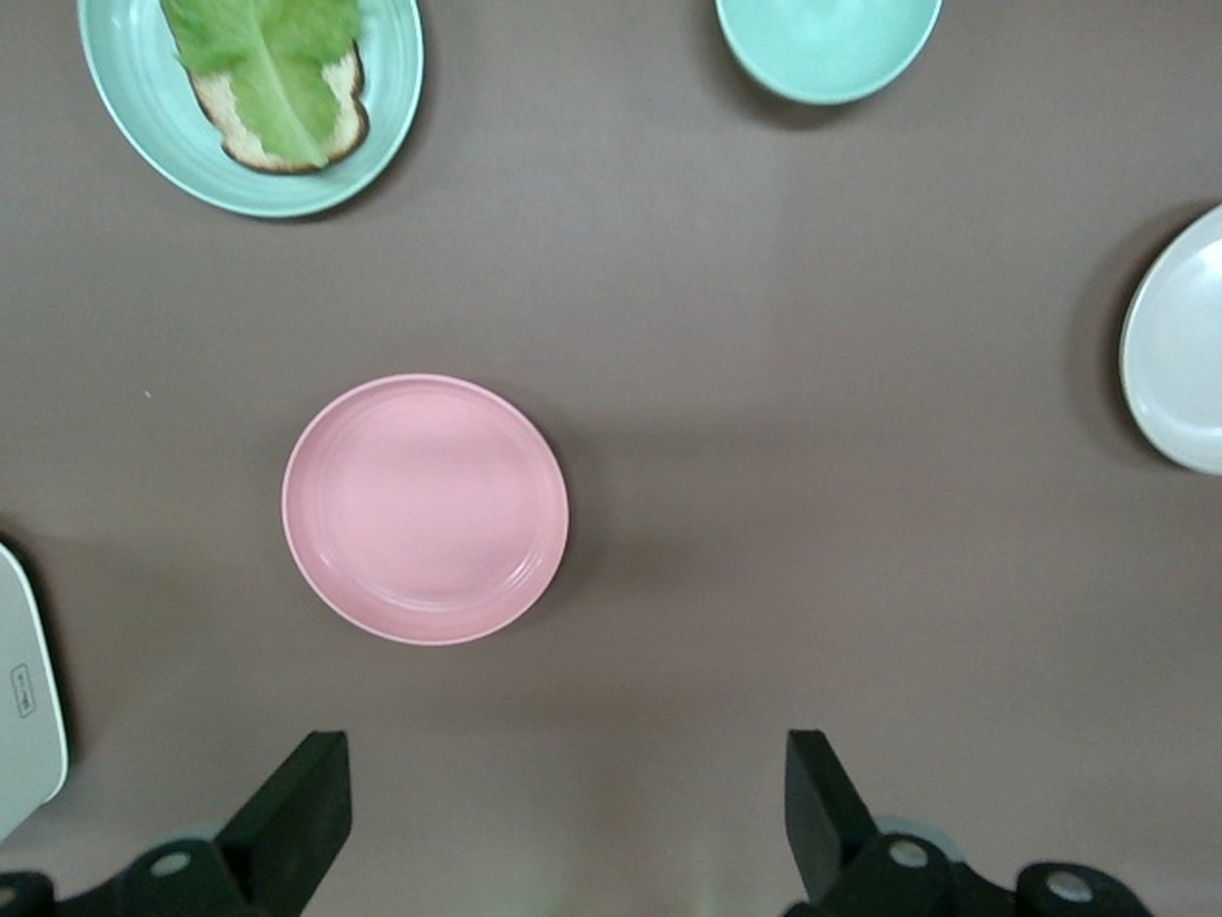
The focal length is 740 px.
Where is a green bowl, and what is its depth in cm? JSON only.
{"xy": [831, 42], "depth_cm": 46.1}
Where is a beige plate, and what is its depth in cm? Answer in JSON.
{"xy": [1179, 346], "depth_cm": 52.7}
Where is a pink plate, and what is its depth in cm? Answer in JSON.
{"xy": [426, 511], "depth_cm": 54.0}
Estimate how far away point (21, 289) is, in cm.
49.3
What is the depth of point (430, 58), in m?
0.47
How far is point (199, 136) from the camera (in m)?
0.47
